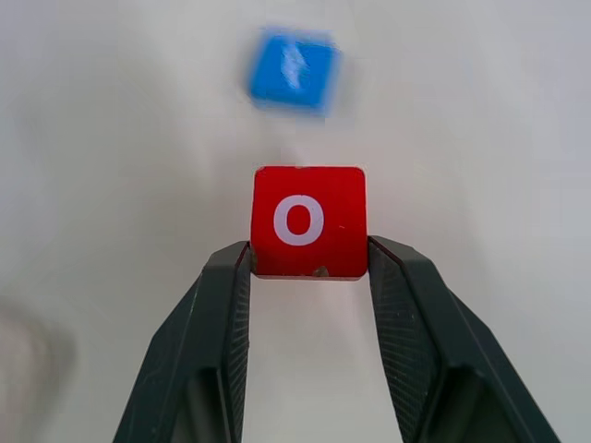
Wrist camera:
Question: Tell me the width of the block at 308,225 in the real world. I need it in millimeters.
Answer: 32mm wide.

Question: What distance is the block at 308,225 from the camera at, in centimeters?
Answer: 10.1cm, roughly.

